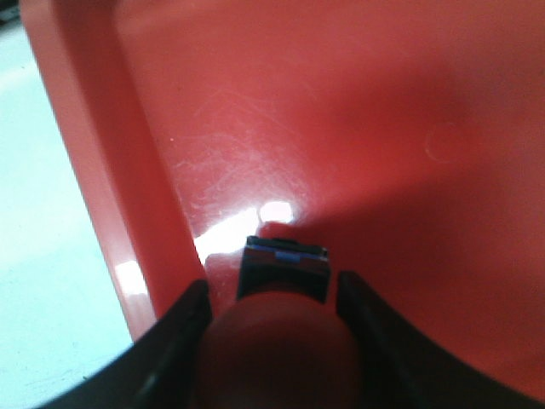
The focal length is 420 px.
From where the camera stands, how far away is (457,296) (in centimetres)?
17.1

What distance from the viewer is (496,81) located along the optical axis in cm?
17.0

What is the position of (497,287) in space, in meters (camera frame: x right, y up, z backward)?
(0.091, -0.037, -0.169)

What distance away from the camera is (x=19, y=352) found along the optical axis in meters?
0.195

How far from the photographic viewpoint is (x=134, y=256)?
15.4cm

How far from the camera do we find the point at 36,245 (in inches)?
7.57

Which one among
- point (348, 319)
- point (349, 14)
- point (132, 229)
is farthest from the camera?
point (349, 14)

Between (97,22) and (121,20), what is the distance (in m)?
0.012

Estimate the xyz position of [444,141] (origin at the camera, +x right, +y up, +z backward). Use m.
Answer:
(0.071, 0.021, -0.171)

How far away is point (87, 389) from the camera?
0.219 ft

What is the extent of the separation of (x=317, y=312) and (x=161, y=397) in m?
0.035

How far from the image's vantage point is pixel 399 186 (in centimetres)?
17.3

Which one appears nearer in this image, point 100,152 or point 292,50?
point 100,152

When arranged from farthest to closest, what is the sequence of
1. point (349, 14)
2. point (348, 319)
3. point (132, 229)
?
point (349, 14)
point (132, 229)
point (348, 319)

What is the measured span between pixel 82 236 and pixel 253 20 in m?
0.121

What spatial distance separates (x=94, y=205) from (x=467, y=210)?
0.476 feet

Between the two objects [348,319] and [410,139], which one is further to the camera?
[410,139]

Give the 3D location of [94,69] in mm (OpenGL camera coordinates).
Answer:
(-68, 49, -165)

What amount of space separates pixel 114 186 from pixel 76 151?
0.019 metres

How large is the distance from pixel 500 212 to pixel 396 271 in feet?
0.154

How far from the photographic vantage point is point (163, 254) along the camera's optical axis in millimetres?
164

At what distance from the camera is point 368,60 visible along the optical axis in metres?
0.175

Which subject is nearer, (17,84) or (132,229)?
(132,229)
